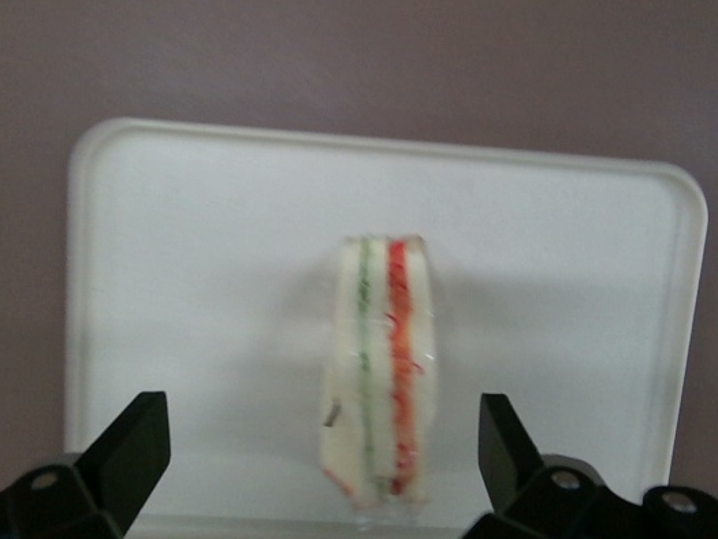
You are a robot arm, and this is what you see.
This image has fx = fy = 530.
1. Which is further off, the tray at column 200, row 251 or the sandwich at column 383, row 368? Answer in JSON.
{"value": "tray"}
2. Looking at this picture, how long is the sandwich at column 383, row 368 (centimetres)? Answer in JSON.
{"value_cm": 14.7}
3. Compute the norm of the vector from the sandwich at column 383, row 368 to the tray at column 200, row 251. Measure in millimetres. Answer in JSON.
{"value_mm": 132}
